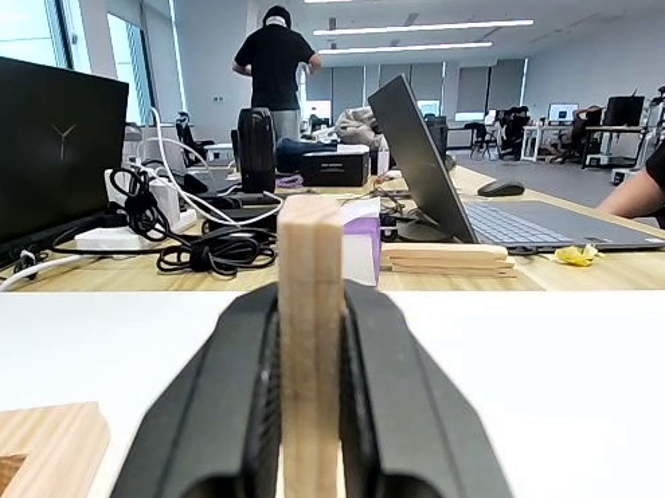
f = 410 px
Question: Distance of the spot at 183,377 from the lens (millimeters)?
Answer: I'd estimate 65 mm.

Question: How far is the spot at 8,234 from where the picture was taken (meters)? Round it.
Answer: It's about 0.54 m away.

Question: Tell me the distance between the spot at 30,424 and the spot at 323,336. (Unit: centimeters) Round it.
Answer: I'd say 18 cm.

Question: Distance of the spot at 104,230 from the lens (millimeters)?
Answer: Roughly 594 mm from the viewpoint.

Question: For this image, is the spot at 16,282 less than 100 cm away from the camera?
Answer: Yes

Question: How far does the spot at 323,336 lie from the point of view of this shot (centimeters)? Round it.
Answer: Roughly 8 cm from the viewpoint.

